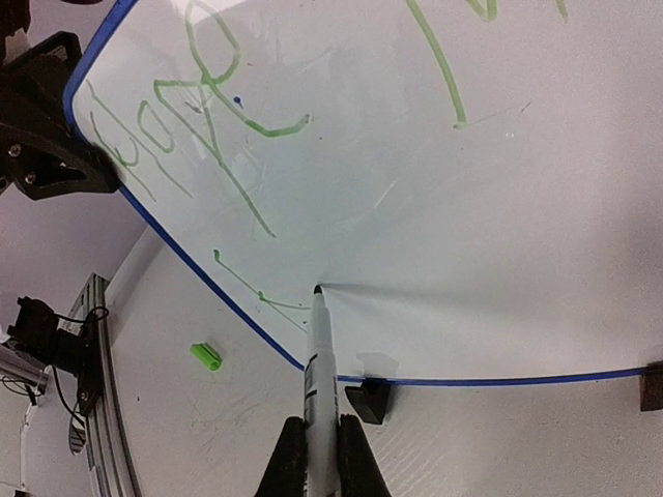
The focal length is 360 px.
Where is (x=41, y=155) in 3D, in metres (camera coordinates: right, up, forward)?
(-0.145, 0.049, 0.140)

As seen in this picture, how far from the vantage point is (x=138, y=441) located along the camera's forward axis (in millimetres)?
328

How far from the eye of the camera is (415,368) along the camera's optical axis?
0.563 ft

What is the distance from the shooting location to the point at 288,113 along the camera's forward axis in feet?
0.299

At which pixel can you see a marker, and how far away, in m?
[317,347], 0.115 m

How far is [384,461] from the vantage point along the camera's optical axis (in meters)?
0.185

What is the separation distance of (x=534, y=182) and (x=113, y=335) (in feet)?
1.919

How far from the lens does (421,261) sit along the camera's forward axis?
0.115 meters

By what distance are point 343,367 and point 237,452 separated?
0.440 ft

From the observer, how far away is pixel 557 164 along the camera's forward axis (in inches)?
2.90

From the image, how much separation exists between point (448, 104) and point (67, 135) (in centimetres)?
15.2

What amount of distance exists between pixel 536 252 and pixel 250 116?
93mm

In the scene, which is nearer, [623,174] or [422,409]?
[623,174]

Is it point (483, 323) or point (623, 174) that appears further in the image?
point (483, 323)

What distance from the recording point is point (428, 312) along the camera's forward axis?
134 millimetres

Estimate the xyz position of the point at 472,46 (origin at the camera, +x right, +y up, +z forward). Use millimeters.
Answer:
(31, 43, 62)

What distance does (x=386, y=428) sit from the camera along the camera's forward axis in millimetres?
196

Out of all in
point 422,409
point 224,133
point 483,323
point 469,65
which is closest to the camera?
point 469,65
